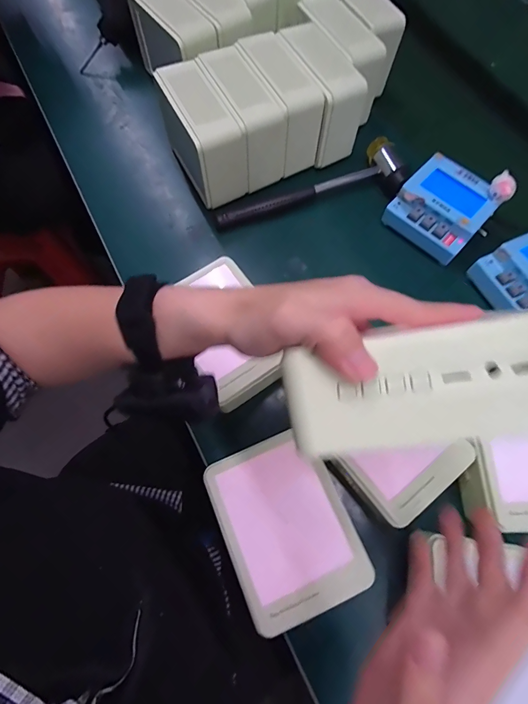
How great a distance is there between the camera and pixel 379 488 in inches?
12.71

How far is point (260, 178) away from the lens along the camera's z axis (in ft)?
1.56

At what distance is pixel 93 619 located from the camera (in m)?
0.43

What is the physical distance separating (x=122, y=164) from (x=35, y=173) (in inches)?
12.34

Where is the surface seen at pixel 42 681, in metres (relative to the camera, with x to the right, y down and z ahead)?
(-0.238, 0.354, 0.393)

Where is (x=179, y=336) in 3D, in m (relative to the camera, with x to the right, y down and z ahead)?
(-0.052, -0.009, 0.224)

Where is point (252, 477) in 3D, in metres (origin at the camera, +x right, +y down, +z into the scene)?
(-0.012, 0.134, 0.390)

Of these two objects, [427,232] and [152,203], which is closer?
[427,232]

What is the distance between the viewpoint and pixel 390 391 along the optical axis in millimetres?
169

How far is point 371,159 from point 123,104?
39.1 centimetres

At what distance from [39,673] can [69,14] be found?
99.6cm

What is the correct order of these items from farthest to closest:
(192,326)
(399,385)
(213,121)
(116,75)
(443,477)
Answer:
(116,75), (213,121), (443,477), (192,326), (399,385)

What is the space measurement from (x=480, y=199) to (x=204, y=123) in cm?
33.7

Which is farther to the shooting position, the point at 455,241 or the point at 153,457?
the point at 153,457

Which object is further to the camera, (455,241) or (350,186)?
(350,186)

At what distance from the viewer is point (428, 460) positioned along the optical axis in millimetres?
324

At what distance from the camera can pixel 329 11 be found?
1.558ft

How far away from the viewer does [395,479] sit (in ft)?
1.06

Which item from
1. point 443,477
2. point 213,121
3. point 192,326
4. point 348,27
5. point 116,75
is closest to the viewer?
point 192,326

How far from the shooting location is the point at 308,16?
0.47 m

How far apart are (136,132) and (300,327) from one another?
0.53 m

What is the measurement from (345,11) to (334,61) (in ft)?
0.34

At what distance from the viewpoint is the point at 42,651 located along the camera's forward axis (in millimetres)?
405
